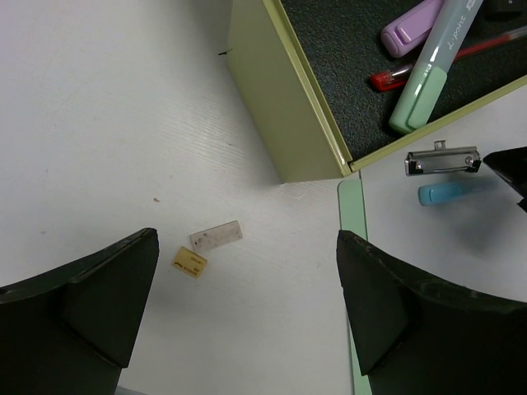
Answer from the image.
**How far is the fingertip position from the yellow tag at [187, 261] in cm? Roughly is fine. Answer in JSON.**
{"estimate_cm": 22}

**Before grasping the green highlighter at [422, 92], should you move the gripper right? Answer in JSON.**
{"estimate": true}

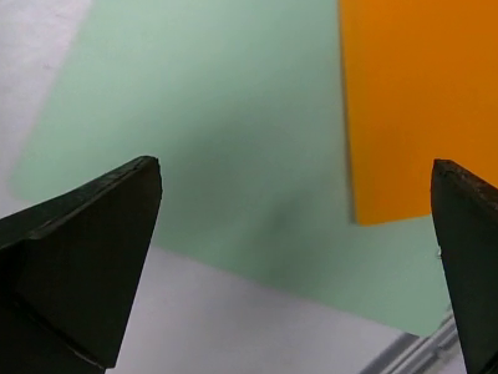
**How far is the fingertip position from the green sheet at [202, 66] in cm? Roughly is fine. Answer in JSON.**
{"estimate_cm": 17}

